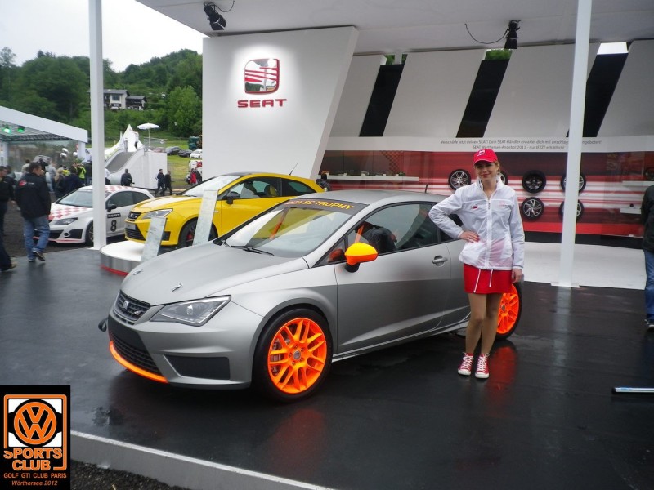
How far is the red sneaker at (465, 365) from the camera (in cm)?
416.5
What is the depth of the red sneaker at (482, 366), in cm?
410.5
